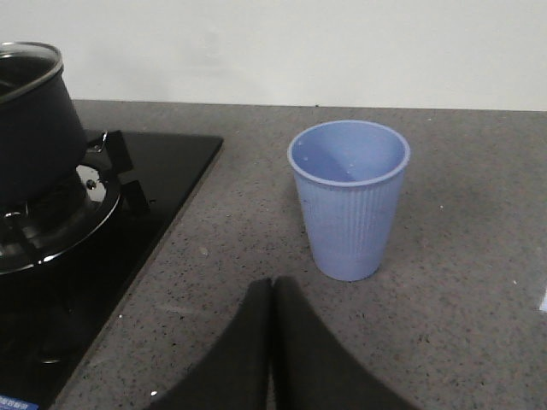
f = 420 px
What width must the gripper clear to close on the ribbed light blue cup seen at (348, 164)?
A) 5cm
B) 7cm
B
